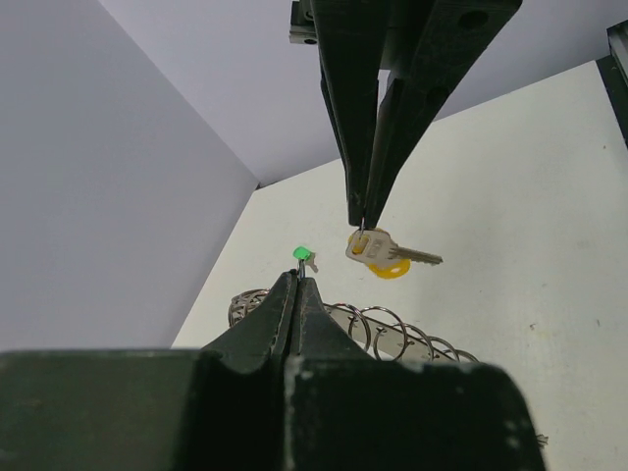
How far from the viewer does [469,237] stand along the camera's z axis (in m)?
0.464

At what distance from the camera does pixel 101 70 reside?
0.709 meters

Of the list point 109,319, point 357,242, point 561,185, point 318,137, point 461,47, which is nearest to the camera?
point 461,47

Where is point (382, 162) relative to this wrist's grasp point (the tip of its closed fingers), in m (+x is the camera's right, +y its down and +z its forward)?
(0.035, -0.050, 0.017)

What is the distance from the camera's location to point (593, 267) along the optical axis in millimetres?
356

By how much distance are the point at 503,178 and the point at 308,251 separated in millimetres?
306

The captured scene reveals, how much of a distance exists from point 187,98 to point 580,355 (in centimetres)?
84.7

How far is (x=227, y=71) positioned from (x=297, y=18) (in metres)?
0.672

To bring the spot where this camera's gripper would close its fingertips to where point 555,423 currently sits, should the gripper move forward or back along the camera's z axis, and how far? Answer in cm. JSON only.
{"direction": "forward", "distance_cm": 14.6}

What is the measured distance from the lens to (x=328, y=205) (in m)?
0.703

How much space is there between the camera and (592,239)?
1.228ft

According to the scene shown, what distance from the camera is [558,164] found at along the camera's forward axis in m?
0.457

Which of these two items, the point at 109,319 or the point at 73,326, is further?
the point at 109,319

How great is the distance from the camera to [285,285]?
0.424ft

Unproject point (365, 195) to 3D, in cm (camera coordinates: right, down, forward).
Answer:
(2.5, -2.1, 18.4)

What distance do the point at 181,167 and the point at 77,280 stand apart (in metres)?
0.311

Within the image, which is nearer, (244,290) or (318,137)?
(244,290)

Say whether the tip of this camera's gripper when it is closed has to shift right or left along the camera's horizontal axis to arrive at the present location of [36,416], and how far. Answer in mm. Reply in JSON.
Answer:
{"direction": "left", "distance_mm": 17}

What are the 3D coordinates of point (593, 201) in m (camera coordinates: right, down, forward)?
(0.294, -0.040, 0.399)

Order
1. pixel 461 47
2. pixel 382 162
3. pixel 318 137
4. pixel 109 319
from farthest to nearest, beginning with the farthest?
1. pixel 318 137
2. pixel 109 319
3. pixel 382 162
4. pixel 461 47

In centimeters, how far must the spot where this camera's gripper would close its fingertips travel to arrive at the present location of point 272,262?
54.5

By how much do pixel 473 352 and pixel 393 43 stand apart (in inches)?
12.75

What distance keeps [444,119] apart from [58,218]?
2.159 ft

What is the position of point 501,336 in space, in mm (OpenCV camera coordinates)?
(181, 92, 365)

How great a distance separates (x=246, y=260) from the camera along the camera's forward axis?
74.8 cm

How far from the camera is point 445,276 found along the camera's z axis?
44.9 centimetres

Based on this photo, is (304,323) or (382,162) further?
(382,162)
